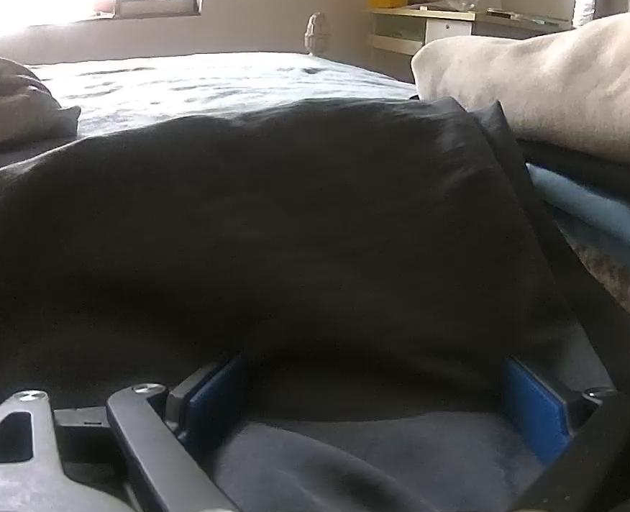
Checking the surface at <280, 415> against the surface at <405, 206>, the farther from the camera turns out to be the surface at <405, 206>.
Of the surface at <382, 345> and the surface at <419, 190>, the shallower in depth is the surface at <382, 345>.
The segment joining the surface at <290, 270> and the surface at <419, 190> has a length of 4.4 centimeters.
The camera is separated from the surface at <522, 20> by 155.4 centimeters.
